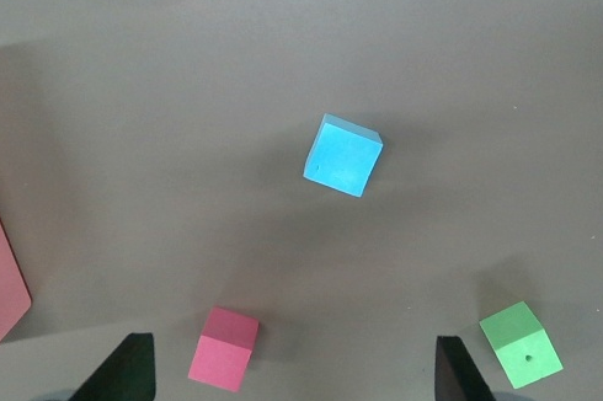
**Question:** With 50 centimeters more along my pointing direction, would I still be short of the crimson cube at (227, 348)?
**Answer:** no

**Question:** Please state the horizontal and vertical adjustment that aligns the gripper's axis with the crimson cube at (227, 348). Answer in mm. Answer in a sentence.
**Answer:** Aligning the claw with the crimson cube at (227, 348) in the gripper's frame takes 101 millimeters to the left and 171 millimeters down.

